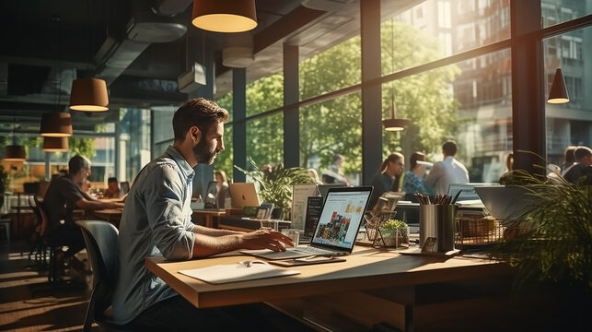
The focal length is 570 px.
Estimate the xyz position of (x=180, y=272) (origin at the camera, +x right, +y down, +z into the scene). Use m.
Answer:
(-0.37, 0.34, 1.82)

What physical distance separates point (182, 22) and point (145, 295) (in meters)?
7.00

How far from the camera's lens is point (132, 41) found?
7.85m

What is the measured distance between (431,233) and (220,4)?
87.5 inches

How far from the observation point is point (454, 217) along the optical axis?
7.57 feet

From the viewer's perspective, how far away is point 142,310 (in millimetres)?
2117

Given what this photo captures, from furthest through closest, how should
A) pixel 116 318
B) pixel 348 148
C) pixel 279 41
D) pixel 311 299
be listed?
pixel 348 148 > pixel 279 41 > pixel 311 299 > pixel 116 318

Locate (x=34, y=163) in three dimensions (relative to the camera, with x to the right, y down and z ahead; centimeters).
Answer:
(-788, -7, 1711)

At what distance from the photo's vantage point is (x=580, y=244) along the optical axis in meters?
1.76

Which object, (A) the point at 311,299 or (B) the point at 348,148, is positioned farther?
(B) the point at 348,148

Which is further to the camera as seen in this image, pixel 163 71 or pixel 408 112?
pixel 408 112

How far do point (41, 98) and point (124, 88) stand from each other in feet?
7.71

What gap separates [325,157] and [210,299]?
20340mm

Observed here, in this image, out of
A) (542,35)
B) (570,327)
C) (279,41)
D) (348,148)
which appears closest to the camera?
(570,327)

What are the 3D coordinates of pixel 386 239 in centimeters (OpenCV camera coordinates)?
(40, 33, 253)

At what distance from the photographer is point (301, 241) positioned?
284cm

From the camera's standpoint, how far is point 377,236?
2.60 metres

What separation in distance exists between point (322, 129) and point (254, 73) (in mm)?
10444

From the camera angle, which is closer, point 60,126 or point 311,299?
point 311,299

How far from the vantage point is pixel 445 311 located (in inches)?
79.4

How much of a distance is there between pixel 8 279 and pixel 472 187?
6110 millimetres

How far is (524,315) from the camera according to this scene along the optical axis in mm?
2102

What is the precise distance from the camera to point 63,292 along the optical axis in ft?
20.1
